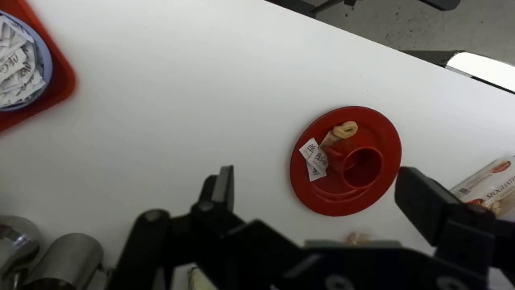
will need to grip the glossy red plate, how wide is it
Roughly is fine. Don't use digits. Answer: twenty-six centimetres
what's the real distance the red cup at (363, 168) to the glossy red plate at (337, 206)
Roughly is fine. Don't use digits. Answer: eleven centimetres
